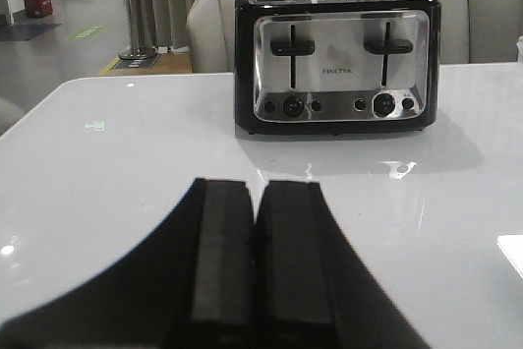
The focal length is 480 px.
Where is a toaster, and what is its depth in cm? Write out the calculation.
Position in the image: (337, 58)
Edges: (236, 58), (437, 58)
Apparent size = 437 - 236 = 201 px
Actual size ≈ 25.2 cm
Distance from the camera = focal length · actual size / apparent size = 480 · 25.2 / 201 = 60.2 cm
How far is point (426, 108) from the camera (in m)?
0.62
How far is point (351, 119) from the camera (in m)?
0.62
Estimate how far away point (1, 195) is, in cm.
52.3
